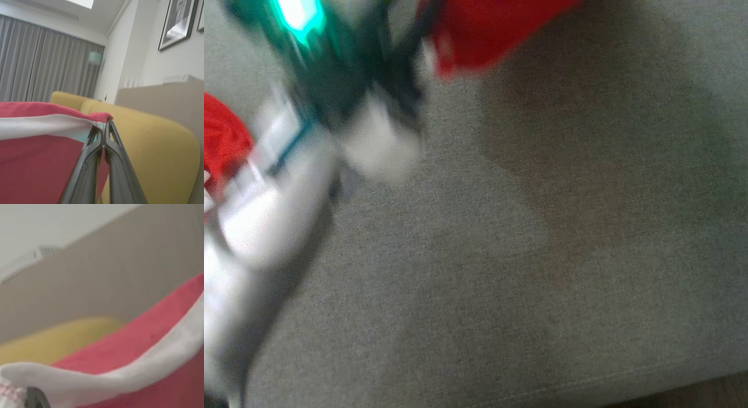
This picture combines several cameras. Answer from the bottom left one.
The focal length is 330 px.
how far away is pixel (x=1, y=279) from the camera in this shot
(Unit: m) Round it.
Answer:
Approx. 1.13 m.
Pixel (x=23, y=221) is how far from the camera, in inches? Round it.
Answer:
Approx. 55 in.
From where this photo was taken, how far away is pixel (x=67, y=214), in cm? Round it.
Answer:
Approx. 129 cm.
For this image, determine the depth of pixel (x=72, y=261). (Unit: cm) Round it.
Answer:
Approx. 100 cm.
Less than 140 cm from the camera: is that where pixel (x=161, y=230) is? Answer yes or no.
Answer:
Yes.
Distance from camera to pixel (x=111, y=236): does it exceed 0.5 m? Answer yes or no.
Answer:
Yes.
